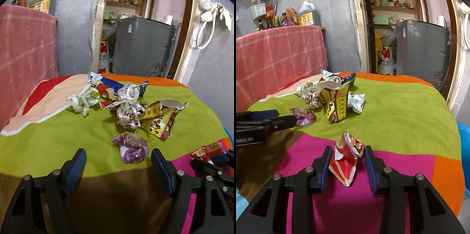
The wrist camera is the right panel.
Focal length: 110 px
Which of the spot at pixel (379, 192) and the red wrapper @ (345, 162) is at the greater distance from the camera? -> The red wrapper @ (345, 162)
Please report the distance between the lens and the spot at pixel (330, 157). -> 9.9 centimetres
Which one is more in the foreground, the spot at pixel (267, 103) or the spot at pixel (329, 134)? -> The spot at pixel (329, 134)
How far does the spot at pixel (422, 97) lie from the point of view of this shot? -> 18.5 centimetres
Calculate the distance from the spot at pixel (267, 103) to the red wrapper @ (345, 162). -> 24.8 centimetres
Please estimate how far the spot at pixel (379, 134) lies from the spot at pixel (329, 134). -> 6.6 centimetres
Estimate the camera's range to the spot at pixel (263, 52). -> 22.0 centimetres
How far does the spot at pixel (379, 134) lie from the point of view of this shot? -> 13.6 centimetres
